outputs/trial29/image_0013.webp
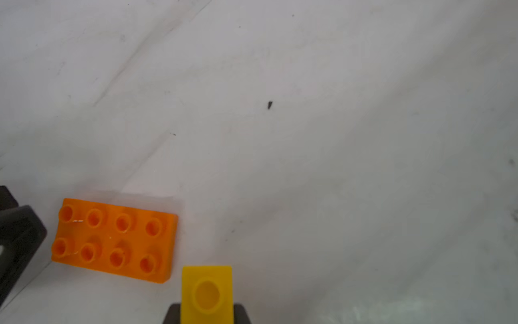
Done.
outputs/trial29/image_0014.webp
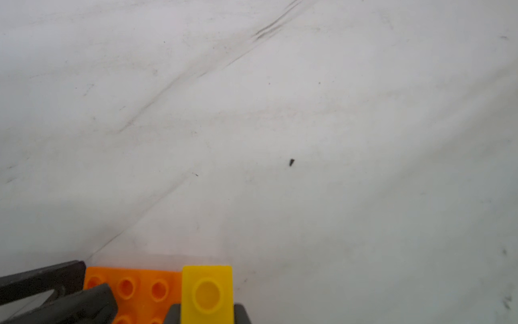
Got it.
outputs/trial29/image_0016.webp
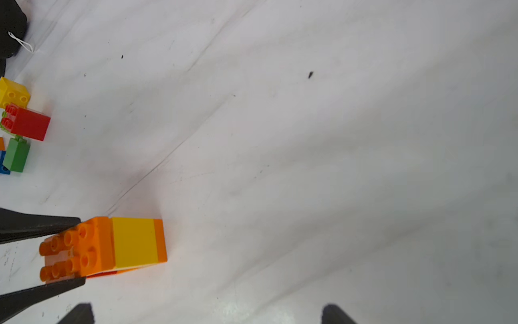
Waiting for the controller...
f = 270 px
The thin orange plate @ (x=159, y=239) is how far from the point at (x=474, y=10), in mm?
220 mm

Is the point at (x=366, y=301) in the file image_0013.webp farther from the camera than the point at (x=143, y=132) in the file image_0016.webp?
no

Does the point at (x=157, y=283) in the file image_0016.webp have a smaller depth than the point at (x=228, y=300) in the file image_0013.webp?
no

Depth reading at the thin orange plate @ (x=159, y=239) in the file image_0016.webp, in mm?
195 mm

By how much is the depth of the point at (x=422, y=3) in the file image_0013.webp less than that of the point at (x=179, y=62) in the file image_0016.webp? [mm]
68 mm

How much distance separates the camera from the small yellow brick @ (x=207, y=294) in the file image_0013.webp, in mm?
78 mm

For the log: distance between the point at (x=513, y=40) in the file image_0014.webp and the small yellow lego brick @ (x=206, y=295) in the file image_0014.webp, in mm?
230 mm

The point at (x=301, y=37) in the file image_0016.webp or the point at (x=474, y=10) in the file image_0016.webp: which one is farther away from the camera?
the point at (x=301, y=37) in the file image_0016.webp

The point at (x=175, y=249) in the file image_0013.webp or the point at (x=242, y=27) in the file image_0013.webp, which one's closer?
the point at (x=175, y=249) in the file image_0013.webp

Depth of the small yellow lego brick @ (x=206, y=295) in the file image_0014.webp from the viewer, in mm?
79 mm

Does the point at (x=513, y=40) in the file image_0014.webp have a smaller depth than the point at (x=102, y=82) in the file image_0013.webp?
no

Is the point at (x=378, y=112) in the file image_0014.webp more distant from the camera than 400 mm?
no

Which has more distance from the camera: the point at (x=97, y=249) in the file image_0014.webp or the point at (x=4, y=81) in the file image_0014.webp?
the point at (x=4, y=81) in the file image_0014.webp

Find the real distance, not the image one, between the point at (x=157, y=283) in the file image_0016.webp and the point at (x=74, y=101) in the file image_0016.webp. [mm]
234 mm

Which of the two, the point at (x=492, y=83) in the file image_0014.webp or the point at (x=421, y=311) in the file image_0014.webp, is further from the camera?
the point at (x=492, y=83) in the file image_0014.webp

